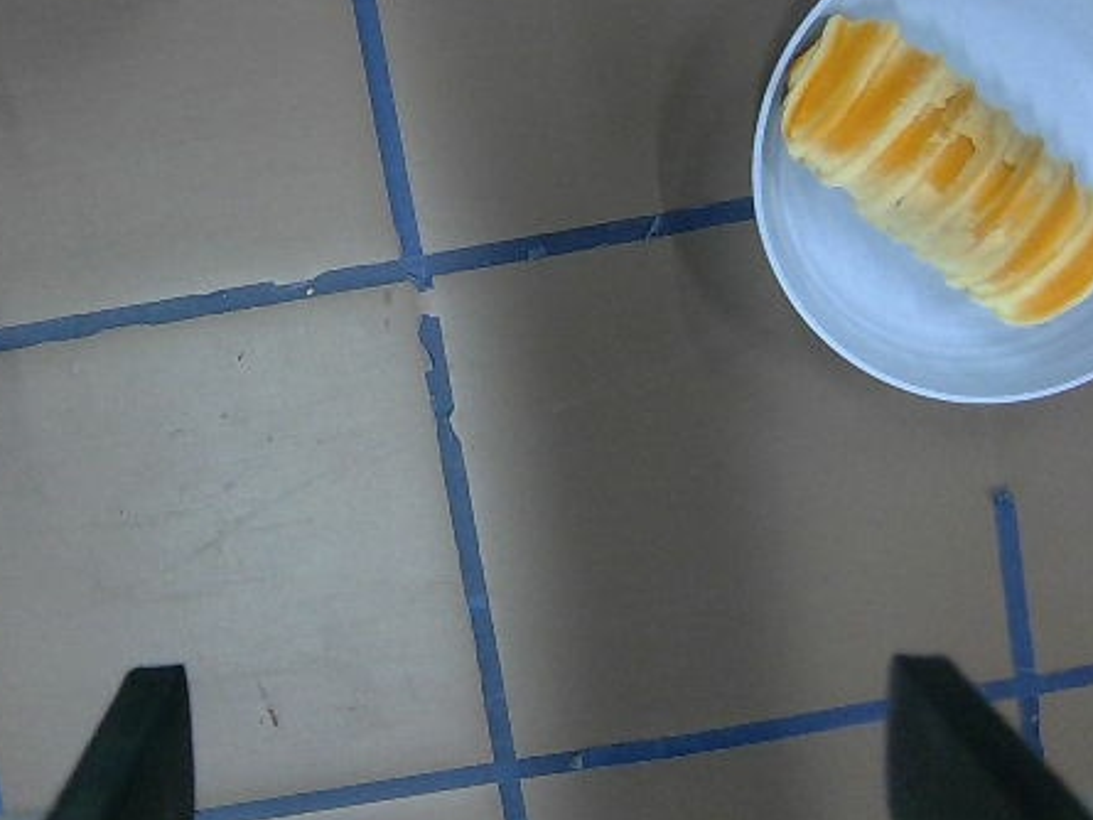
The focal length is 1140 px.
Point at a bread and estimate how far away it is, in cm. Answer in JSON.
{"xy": [895, 128], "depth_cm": 44.5}
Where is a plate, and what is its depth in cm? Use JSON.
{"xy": [1050, 11], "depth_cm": 47.8}
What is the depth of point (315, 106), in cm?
49.3
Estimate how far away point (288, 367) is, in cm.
50.8
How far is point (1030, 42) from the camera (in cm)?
48.2
